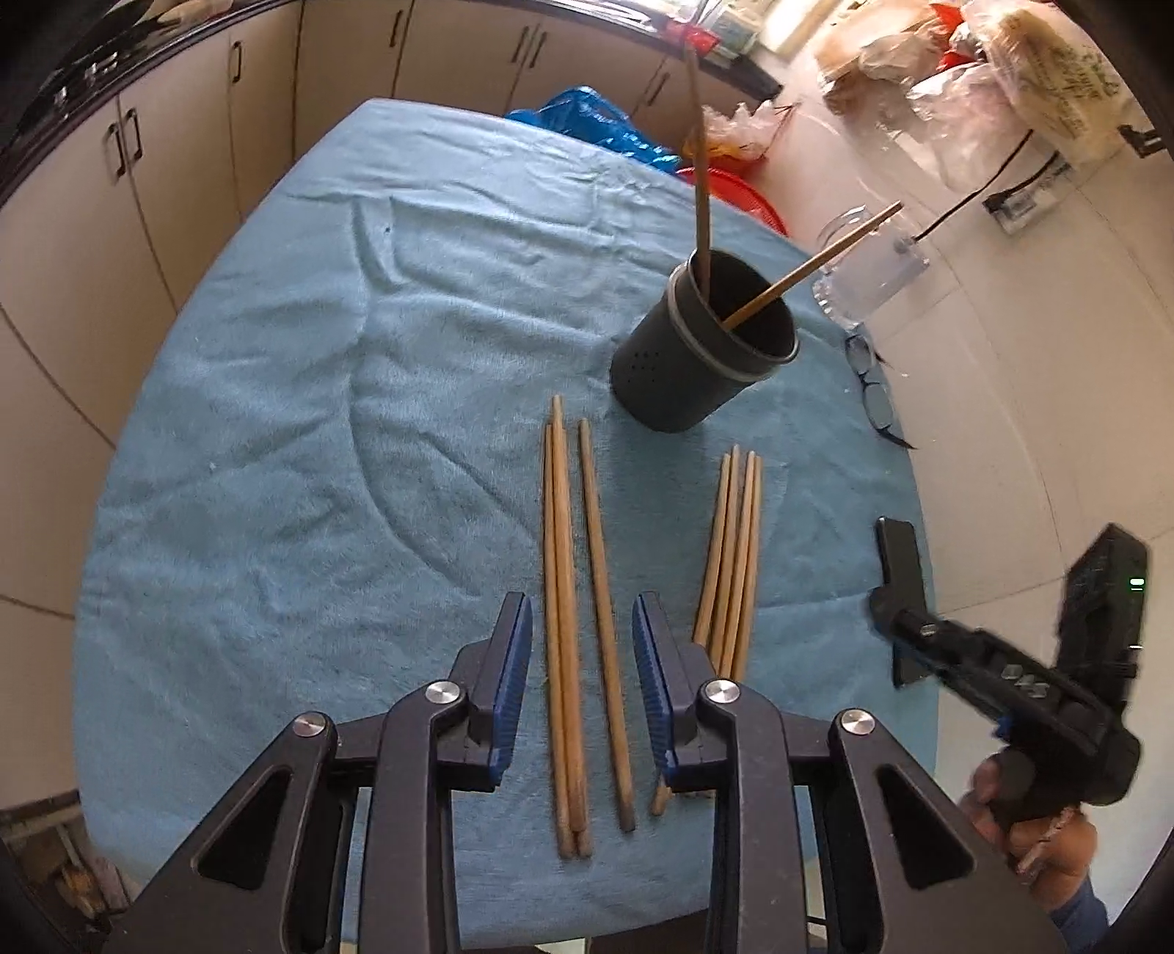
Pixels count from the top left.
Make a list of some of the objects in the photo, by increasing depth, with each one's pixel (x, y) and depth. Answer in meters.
1. wooden chopstick: [566, 842]; 0.175 m
2. wooden chopstick: [774, 292]; 0.237 m
3. dark gray cup: [679, 365]; 0.239 m
4. wooden chopstick: [725, 670]; 0.243 m
5. wooden chopstick: [701, 631]; 0.247 m
6. wooden chopstick: [722, 605]; 0.260 m
7. clear glass mug: [848, 290]; 0.446 m
8. eyeglasses: [862, 358]; 0.458 m
9. blue plastic bag: [580, 113]; 0.629 m
10. white plastic bag: [746, 136]; 0.837 m

